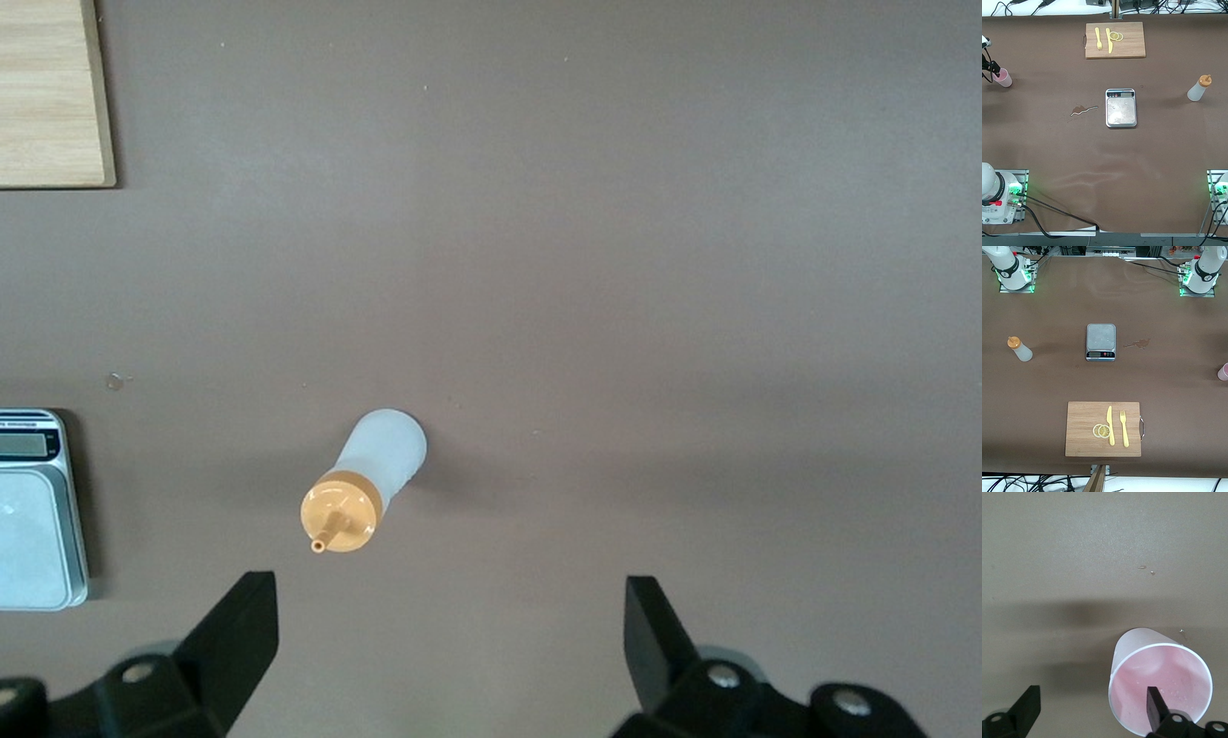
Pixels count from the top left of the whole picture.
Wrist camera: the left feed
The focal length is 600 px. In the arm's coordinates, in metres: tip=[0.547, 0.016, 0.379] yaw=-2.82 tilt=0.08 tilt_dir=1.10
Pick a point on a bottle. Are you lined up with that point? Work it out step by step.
Bottle: pixel (370, 483)
Going straight down, the gripper lands at: (503, 364)
Error right in the picture ≈ -0.089 m
Error up in the picture ≈ -0.060 m
Picture right, in the arm's axes = (cos(yaw), sin(yaw)) = (cos(-2.82), sin(-2.82)) = (-0.949, -0.316)
Picture up, in the arm's axes = (-sin(yaw), cos(yaw)) = (0.316, -0.949)
Move = error right * picture right + error up * picture up = -0.089 * (-0.949, -0.316) + (-0.060) * (0.316, -0.949) = (0.066, 0.085) m
Goal = tip + move = (0.547, 0.016) + (0.066, 0.085) = (0.613, 0.101) m
Length of the move = sqrt(0.066^2 + 0.085^2) = 0.108 m
Lined up (within 0.02 m)? 0.108 >= 0.02, so no
